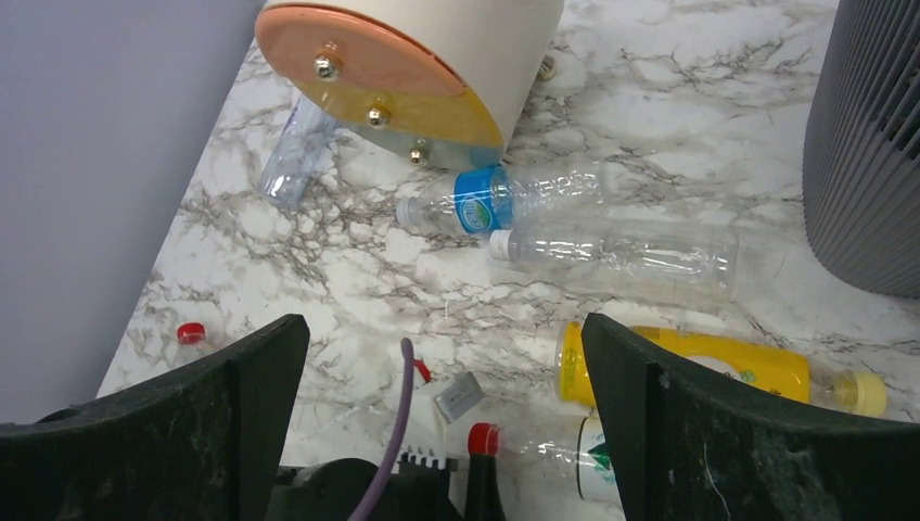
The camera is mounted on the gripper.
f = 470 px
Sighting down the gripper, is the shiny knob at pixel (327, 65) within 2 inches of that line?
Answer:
No
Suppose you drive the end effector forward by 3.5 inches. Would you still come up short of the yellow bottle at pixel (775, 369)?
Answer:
No
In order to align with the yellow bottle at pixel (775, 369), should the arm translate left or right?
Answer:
Right
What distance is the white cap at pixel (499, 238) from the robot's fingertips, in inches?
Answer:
12.1 inches
